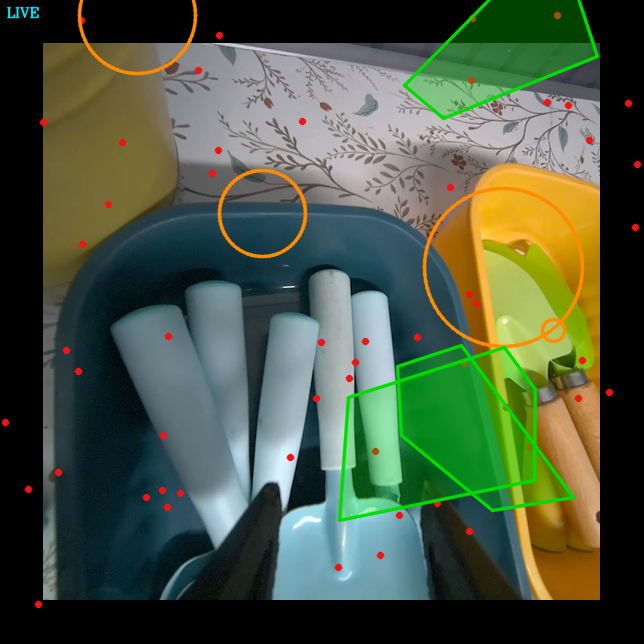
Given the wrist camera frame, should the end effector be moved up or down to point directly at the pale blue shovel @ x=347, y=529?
down

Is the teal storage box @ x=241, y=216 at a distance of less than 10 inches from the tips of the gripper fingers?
yes

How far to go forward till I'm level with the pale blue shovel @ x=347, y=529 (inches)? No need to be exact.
1 inch

